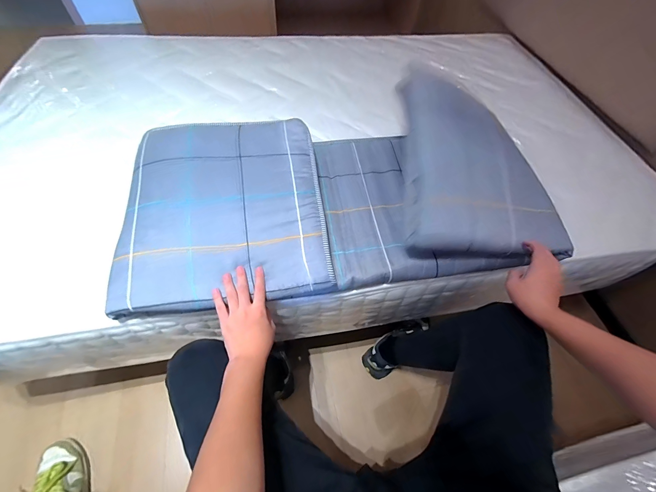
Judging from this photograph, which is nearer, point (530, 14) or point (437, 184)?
point (437, 184)

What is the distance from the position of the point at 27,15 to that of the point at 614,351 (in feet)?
9.502

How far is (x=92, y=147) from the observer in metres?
0.827

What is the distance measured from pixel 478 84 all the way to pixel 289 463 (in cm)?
123.5

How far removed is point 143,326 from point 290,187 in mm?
406

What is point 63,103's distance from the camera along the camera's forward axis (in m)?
0.840

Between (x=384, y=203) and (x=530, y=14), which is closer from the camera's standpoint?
(x=384, y=203)

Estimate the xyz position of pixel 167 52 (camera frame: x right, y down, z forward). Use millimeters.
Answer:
(-533, -645, 963)

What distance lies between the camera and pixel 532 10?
3.651 feet

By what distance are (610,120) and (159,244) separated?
4.564 ft

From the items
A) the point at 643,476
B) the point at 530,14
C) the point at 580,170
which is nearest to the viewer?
the point at 643,476

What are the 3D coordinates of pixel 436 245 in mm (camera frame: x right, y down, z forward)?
(226, 0, 604)

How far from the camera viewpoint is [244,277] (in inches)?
21.61

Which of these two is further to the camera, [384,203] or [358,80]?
[358,80]

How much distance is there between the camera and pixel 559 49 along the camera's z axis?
1.043m

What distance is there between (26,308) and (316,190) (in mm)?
782

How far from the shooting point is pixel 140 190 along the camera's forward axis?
22.71 inches

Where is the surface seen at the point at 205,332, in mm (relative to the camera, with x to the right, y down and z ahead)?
(-276, 195, 652)

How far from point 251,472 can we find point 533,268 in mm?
581

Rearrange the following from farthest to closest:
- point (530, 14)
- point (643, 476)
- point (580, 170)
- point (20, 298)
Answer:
point (530, 14), point (580, 170), point (20, 298), point (643, 476)

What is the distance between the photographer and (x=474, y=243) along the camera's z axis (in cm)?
59.0

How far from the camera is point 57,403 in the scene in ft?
2.814

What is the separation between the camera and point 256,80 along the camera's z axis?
949 millimetres
